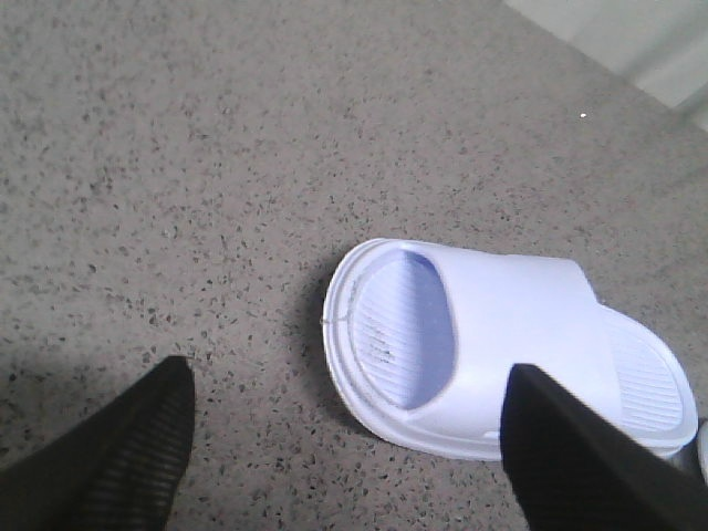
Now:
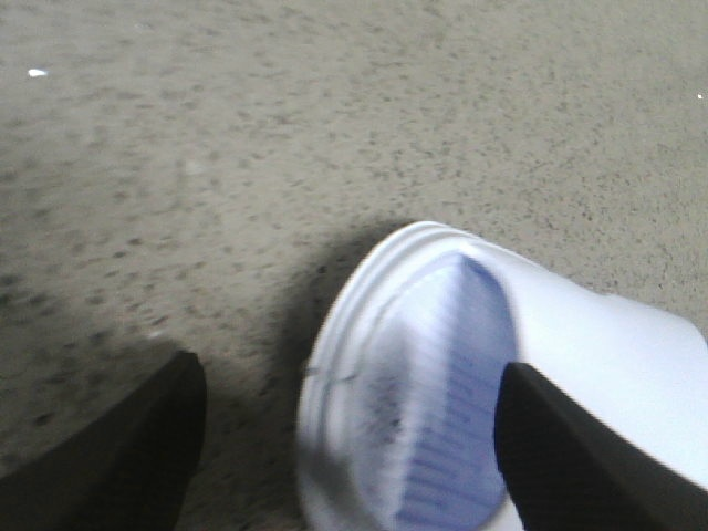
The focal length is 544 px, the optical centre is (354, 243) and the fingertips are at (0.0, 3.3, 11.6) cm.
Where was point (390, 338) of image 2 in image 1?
[367, 299]
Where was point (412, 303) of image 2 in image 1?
[376, 280]
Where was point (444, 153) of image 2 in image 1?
[383, 198]
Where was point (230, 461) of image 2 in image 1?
[294, 395]
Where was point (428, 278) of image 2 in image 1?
[385, 267]
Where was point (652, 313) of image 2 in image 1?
[543, 260]
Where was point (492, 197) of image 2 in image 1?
[426, 219]
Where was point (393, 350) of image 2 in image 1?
[371, 306]
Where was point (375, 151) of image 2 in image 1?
[335, 206]
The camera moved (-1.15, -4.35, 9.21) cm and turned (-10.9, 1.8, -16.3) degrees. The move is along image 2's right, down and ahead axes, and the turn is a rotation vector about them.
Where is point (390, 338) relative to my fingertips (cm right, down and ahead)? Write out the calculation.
In image 1: (367, 299)
Lens distortion: small
Without the rotation = (367, 299) rotated by (10.9, -1.8, 16.3) degrees = (349, 196)
Parallax in y = 196 - 338 = -142 px
Pixels from centre = 196 - 243 = -47 px
Depth = (focal length * move down - pixels from centre * move ahead) / parallax = (544 * (-4.35) - (-47) * 9.21) / (-142) = (-2366.4 - (-432.87)) / (-142) = -1933.53 / (-142) = 13.6 cm
Right of the camera = (x - centre x) * depth / focal length = (390 - 354) * 13.6 / 544 = 0.9 cm
Down from the camera = (y - centre y) * depth / focal length = (338 - 243) * 13.6 / 544 = 2.4 cm
From the fingertips = (right, down, depth) - fingertips = (0.9, 2.4, 13.6) - (0.0, 3.3, 11.6) = (0.9, -0.9, 2.0) cm
Between the fingers? no
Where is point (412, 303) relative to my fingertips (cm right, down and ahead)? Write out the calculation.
In image 1: (376, 280)
Lens distortion: small
Without the rotation = (376, 280) rotated by (10.9, -1.8, 16.3) degrees = (363, 180)
Parallax in y = 180 - 303 = -123 px
Pixels from centre = 180 - 243 = -63 px
Depth = (focal length * move down - pixels from centre * move ahead) / parallax = (544 * (-4.35) - (-63) * 9.21) / (-123) = (-2366.4 - (-580.23)) / (-123) = -1786.17 / (-123) = 14.5 cm
Right of the camera = (x - centre x) * depth / focal length = (412 - 354) * 14.5 / 544 = 1.5 cm
Down from the camera = (y - centre y) * depth / focal length = (303 - 243) * 14.5 / 544 = 1.6 cm
From the fingertips = (right, down, depth) - fingertips = (1.5, 1.6, 14.5) - (0.0, 3.3, 11.6) = (1.5, -1.7, 2.9) cm
Between the fingers? no
